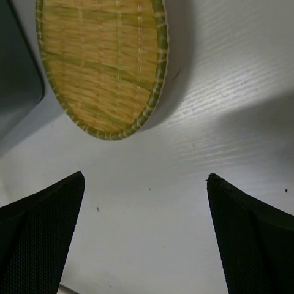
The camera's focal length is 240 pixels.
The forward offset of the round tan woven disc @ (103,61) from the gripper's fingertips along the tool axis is 129 millimeters.
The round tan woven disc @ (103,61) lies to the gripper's left.
